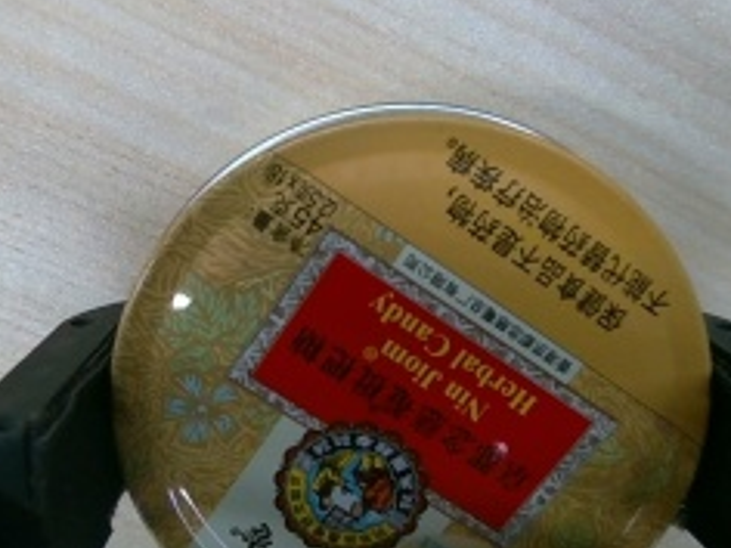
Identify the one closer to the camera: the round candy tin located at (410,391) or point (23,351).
The round candy tin located at (410,391), I think.
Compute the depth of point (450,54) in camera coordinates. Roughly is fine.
Somewhere near 9 cm.
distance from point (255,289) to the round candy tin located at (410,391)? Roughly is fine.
The distance is about 2 cm.
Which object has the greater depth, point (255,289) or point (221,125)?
I think point (221,125).
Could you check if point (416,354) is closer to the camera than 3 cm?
no
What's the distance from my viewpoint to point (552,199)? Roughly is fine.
Its depth is about 6 cm.
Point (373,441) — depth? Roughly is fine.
It's roughly 7 cm from the lens.
